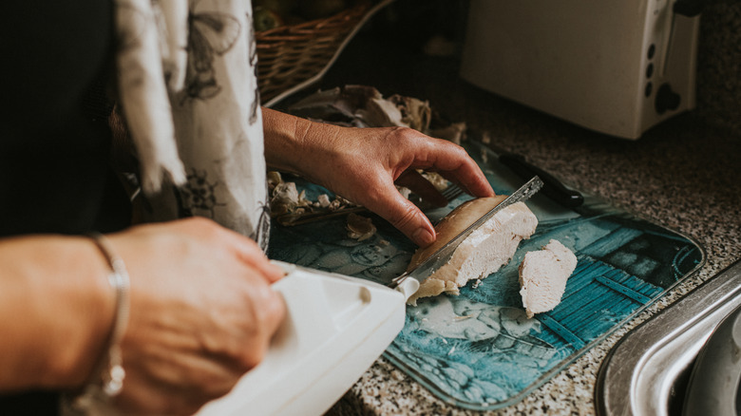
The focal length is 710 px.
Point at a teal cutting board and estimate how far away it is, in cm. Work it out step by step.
Location: (492, 311)
Edges: (272, 257), (697, 269)
Size in pixels = √((697 − 272)² + (269 − 257)²) = 425 px
Actual size ≈ 27.5 cm
Distance = focal length × actual size ÷ size in pixels = 710 × 27.5 ÷ 425 = 45.9 cm
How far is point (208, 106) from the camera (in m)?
0.35
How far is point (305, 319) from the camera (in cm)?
34.1
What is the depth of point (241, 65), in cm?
34.7
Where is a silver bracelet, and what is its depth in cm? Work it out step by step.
Location: (117, 333)
Edges: (102, 400), (107, 240)
Size in pixels = √((107 − 102)² + (400 − 240)²) = 160 px
Actual size ≈ 6.5 cm
Distance = focal length × actual size ÷ size in pixels = 710 × 6.5 ÷ 160 = 28.8 cm
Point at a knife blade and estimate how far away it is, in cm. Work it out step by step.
Location: (448, 248)
Edges: (397, 290), (540, 179)
Size in pixels = √((540 − 397)² + (290 − 179)²) = 181 px
Actual size ≈ 11.4 cm
Distance = focal length × actual size ÷ size in pixels = 710 × 11.4 ÷ 181 = 44.7 cm
